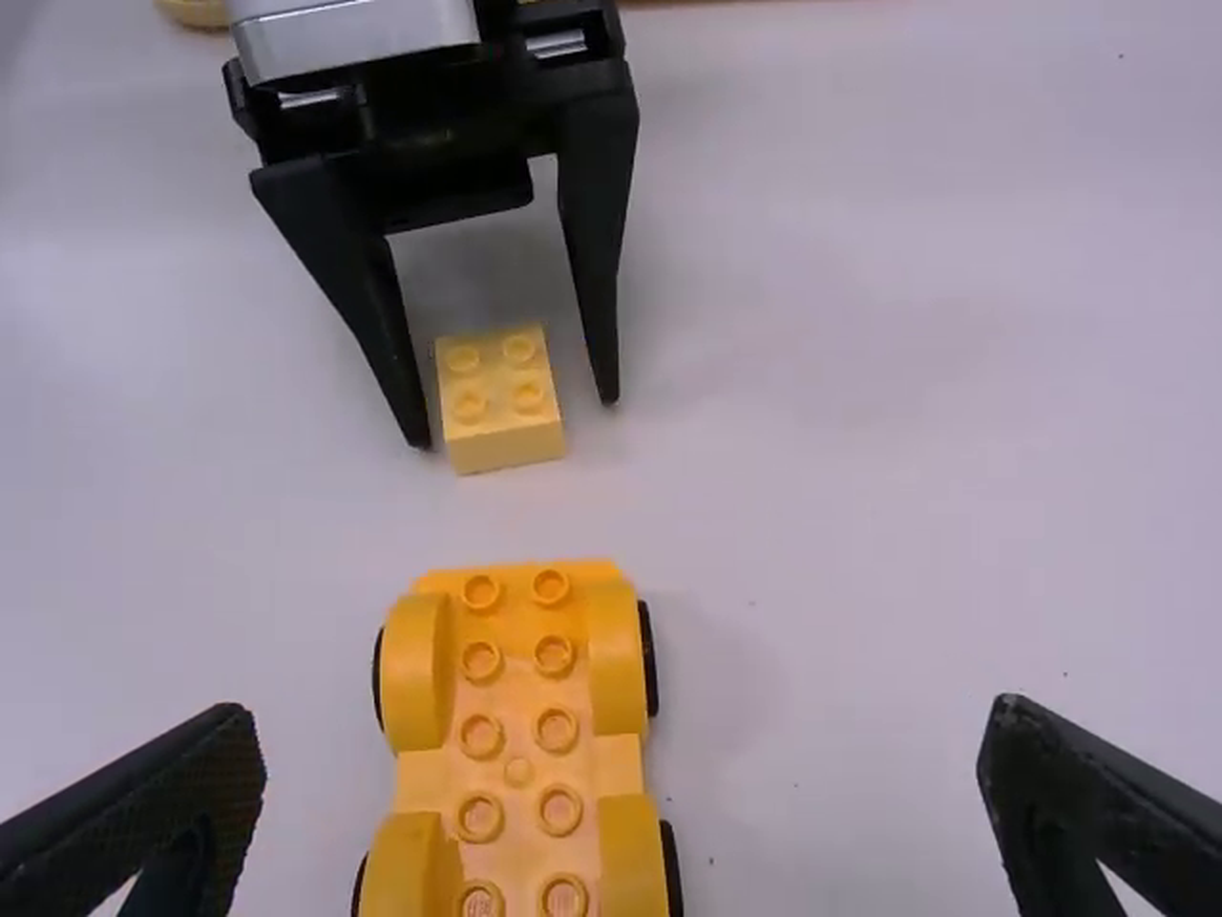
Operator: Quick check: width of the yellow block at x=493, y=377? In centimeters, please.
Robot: 3.2 cm wide.
